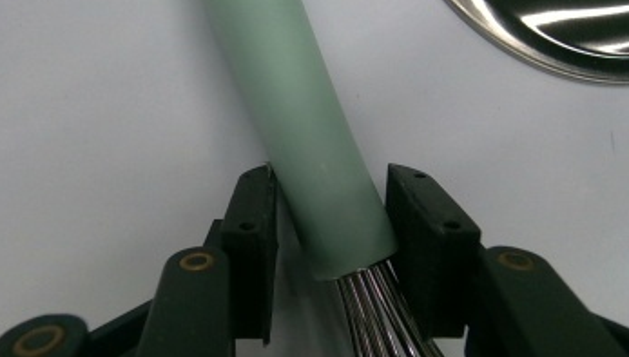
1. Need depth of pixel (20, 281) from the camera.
96 mm
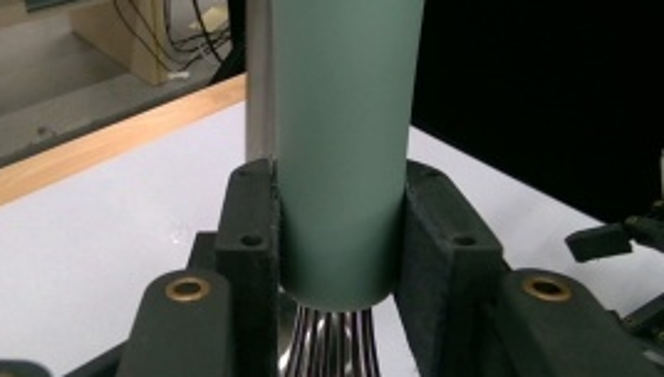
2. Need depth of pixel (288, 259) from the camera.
96 mm
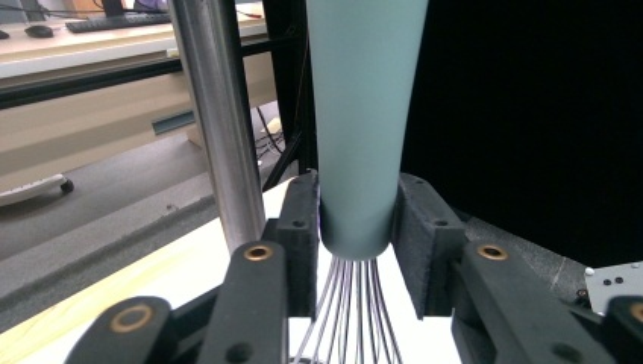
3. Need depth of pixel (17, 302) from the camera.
1089 mm
